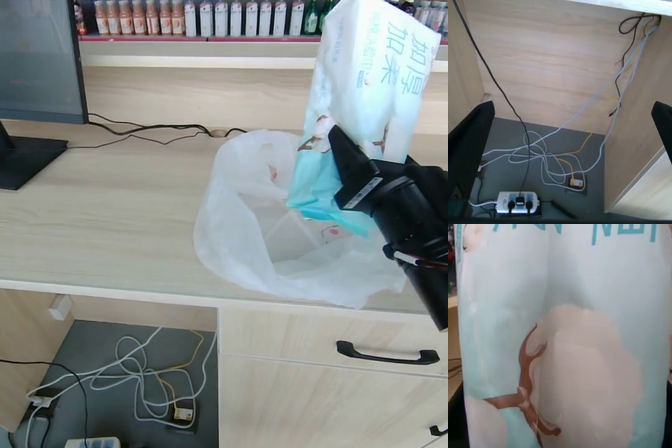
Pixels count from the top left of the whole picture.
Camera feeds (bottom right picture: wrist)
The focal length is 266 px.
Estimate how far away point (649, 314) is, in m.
0.071
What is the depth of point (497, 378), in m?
0.076
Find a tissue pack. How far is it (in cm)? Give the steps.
Location: (564, 361)
Endpoints: (462, 363), (668, 363)
Span in pixels = 668 - 462 = 206 px
Actual span ≈ 5.9 cm
Depth = focal length · actual span / span in pixels = 266 · 5.9 / 206 = 7.6 cm
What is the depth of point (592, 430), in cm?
7.5
